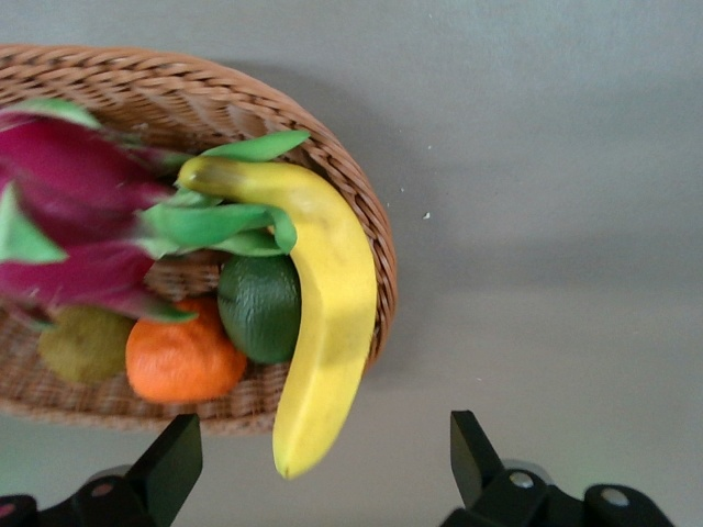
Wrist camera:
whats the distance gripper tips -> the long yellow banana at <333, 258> 3.0 in
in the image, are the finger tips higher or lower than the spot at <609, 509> higher
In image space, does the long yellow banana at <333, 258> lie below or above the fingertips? above
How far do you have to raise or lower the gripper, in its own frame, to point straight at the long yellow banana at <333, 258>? up by 2.3 in
